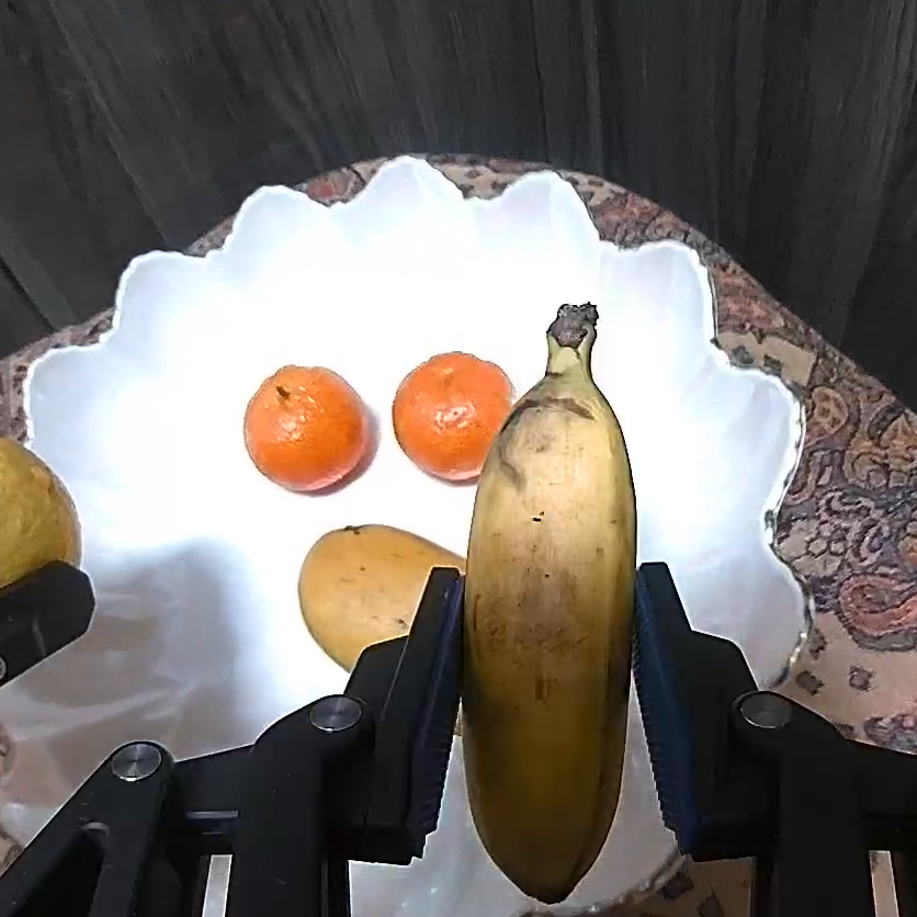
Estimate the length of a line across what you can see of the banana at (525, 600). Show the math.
Physical span ≈ 2.7 cm
Edges: (464, 597), (632, 606)
Span in the image = √((632 - 464)² + (606 - 597)²) = 168 px
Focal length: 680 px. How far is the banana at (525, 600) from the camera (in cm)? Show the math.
Depth = focal length · physical span / span in the image = 680 · 2.7 / 168 = 10.9 cm
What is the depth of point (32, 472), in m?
0.126
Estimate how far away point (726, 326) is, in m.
0.283
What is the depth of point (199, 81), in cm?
33.6
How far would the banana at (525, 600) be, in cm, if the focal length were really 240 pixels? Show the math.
Depth = focal length · physical span / span in the image = 240 · 2.7 / 168 = 3.9 cm
